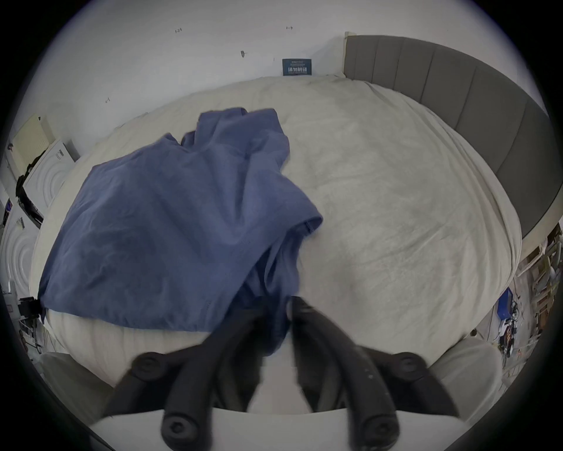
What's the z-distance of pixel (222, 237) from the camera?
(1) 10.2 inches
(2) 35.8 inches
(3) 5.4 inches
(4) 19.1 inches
(3)
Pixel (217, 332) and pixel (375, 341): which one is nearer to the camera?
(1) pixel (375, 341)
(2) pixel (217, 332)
(2)
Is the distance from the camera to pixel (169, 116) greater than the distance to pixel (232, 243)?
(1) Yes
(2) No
(1)
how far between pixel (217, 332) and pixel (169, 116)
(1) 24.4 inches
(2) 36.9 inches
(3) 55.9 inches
(1)
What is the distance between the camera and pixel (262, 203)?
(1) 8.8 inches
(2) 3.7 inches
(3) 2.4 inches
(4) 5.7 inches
(4)
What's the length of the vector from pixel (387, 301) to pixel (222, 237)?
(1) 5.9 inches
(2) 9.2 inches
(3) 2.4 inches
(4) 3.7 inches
(1)
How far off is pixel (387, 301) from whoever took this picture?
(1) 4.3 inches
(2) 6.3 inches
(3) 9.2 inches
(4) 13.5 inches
(1)
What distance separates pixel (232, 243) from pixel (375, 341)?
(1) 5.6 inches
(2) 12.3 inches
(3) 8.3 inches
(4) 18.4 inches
(1)
